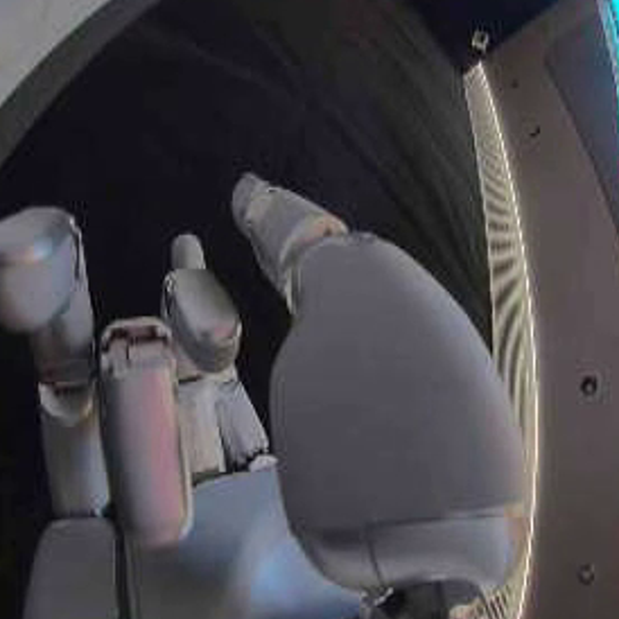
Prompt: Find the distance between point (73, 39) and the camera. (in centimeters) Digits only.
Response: 17.1

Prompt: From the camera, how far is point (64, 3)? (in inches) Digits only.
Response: 5.2

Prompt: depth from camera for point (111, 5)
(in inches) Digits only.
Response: 7.6

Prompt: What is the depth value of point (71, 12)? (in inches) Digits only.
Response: 5.7

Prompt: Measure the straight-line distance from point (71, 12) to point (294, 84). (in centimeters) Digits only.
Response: 85.0

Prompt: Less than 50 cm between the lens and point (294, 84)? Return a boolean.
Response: false

